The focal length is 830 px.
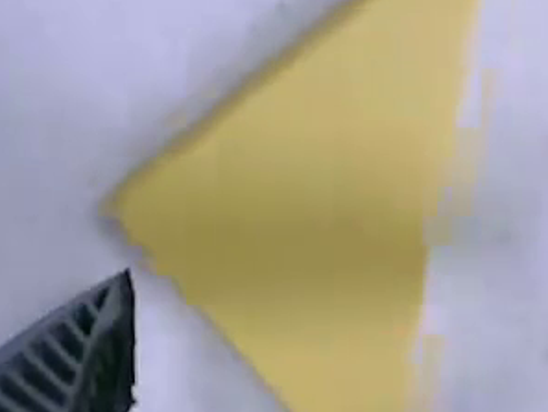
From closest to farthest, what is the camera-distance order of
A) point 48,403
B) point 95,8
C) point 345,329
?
point 48,403 < point 95,8 < point 345,329

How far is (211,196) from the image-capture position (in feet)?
0.442

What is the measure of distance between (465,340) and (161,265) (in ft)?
0.175

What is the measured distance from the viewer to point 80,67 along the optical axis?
127mm

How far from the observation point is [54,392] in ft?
0.327

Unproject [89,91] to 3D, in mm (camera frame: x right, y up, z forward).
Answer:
(-29, 18, 128)

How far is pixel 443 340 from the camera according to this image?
5.79 inches

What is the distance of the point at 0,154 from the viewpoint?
0.431 ft

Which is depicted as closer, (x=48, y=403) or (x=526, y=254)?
(x=48, y=403)

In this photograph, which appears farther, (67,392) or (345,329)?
(345,329)

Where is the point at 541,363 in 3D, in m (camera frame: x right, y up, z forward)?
(0.045, -0.026, 0.149)

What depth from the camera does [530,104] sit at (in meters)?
0.133

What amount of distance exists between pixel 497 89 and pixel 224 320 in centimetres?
5.8

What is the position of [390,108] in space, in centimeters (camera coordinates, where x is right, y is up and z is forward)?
(1.8, 1.5, 13.1)

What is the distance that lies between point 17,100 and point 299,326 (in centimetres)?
6.0

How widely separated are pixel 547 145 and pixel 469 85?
0.016 meters

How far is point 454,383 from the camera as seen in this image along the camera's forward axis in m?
0.150

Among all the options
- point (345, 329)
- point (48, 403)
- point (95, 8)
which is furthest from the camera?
point (345, 329)

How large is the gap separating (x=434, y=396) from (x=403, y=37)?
0.063 metres

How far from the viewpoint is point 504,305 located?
145mm

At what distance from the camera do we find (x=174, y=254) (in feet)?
0.451
